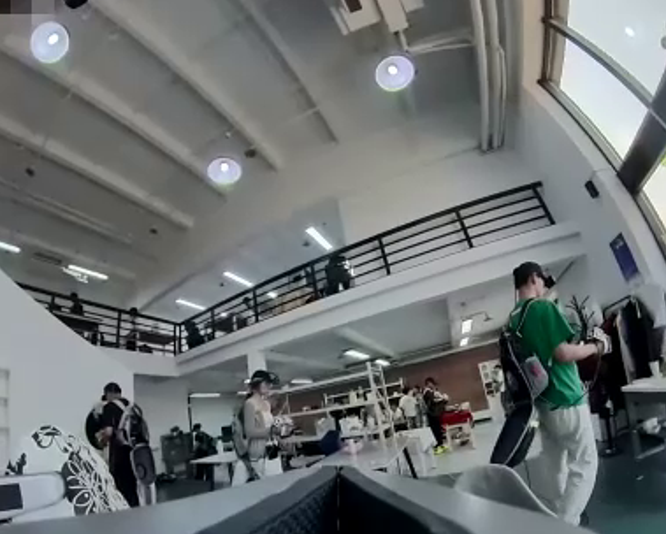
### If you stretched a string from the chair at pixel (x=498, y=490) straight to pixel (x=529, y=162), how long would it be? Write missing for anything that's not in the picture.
About 4.58 m.

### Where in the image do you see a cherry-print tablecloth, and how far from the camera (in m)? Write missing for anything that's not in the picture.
missing

